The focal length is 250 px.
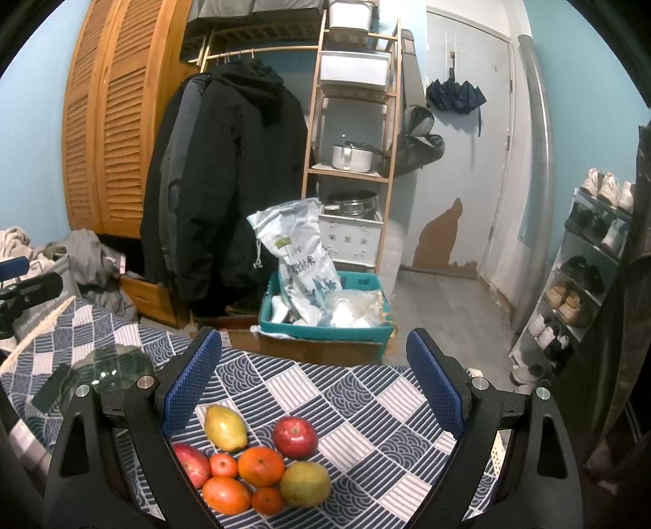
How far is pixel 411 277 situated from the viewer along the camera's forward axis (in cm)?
166.1

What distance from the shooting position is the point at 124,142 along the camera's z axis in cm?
64.7

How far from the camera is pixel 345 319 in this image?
661 mm

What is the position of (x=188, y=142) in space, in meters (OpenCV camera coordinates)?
(-0.364, -0.348, 0.598)

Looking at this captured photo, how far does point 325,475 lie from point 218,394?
0.24 meters

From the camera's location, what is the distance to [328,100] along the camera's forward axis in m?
0.93

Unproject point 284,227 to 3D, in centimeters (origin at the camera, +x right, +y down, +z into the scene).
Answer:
(-8.0, -9.6, 66.2)

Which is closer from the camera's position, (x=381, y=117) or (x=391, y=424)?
(x=391, y=424)

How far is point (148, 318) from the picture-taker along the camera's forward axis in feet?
3.26

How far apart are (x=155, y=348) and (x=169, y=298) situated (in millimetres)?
512

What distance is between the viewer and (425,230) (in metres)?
1.61

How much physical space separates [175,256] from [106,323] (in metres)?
0.30

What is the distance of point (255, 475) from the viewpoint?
0.780 ft

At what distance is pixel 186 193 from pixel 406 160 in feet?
2.40

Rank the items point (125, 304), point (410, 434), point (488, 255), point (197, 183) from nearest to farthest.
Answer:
point (410, 434)
point (197, 183)
point (125, 304)
point (488, 255)

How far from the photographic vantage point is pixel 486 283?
1.57 metres

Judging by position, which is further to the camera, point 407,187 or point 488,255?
point 488,255
